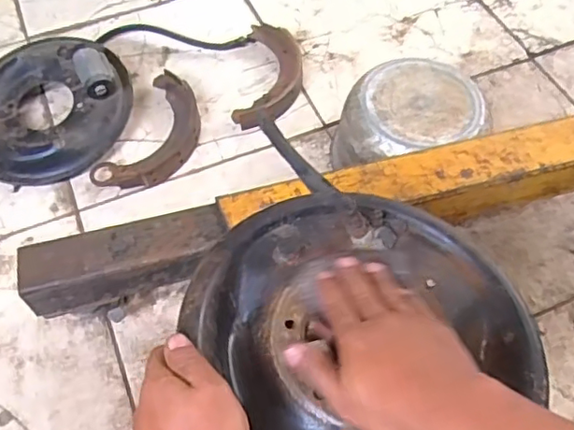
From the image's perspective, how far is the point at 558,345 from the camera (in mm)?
759

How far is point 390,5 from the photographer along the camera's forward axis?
110.0 cm

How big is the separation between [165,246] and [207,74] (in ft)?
1.424

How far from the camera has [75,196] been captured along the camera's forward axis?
0.883 meters

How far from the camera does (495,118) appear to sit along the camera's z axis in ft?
3.188

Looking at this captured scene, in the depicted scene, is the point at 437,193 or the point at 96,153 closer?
the point at 437,193

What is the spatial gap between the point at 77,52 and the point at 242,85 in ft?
0.856

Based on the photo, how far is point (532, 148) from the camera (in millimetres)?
721

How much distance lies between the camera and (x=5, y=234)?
0.861m

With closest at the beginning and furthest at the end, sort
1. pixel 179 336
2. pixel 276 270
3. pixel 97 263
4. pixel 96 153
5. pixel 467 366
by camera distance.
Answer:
1. pixel 467 366
2. pixel 179 336
3. pixel 276 270
4. pixel 97 263
5. pixel 96 153

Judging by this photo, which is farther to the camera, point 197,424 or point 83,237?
point 83,237

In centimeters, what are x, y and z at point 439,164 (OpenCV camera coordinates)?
(18.1, -5.9, 70.7)

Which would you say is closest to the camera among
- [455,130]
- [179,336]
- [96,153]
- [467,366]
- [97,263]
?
[467,366]

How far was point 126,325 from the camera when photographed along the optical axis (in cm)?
78.5

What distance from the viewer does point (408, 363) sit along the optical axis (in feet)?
1.194

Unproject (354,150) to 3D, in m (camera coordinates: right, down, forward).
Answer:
(0.093, -0.089, 0.817)

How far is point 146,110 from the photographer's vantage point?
0.968 meters

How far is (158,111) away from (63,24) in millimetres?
289

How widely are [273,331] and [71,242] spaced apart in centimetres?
32.0

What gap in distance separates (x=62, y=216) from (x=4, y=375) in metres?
0.237

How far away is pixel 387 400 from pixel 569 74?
84.2 cm

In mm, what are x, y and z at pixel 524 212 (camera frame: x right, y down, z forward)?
(349, -3, 875)

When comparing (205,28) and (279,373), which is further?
(205,28)
